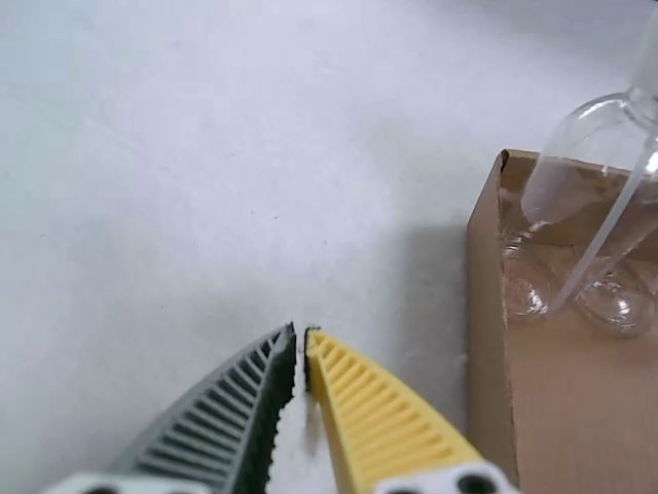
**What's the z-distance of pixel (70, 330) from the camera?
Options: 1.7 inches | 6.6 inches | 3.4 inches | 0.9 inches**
6.6 inches

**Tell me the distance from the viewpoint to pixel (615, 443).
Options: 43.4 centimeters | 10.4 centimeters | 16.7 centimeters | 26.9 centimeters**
16.7 centimeters

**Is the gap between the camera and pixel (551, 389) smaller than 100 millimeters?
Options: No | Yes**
No

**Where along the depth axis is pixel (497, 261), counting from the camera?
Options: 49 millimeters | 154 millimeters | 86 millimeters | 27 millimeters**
154 millimeters

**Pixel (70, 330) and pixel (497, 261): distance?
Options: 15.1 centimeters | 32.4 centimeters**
15.1 centimeters

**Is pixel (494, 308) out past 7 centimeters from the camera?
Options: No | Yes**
Yes

